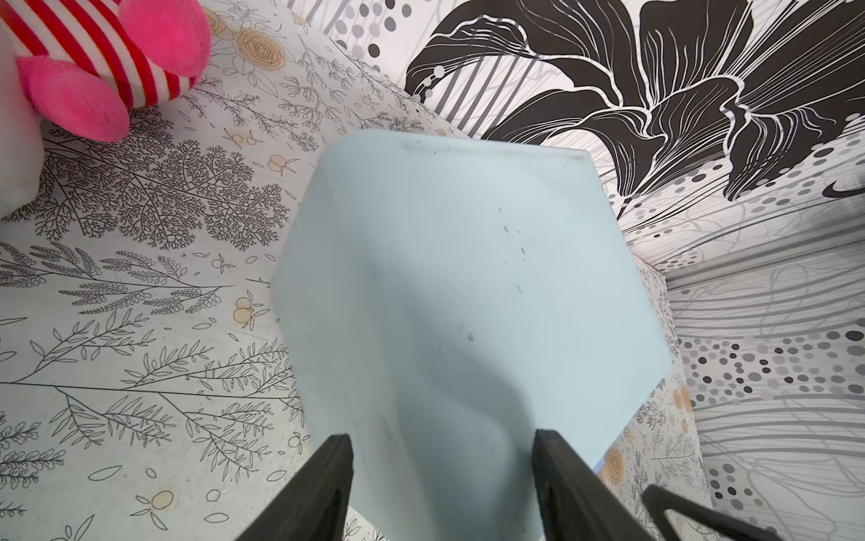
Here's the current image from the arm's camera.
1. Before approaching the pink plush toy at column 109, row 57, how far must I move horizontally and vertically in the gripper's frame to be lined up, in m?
0.17 metres to the left and 0.11 metres up
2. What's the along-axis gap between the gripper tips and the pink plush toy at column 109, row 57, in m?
roughly 0.13 metres
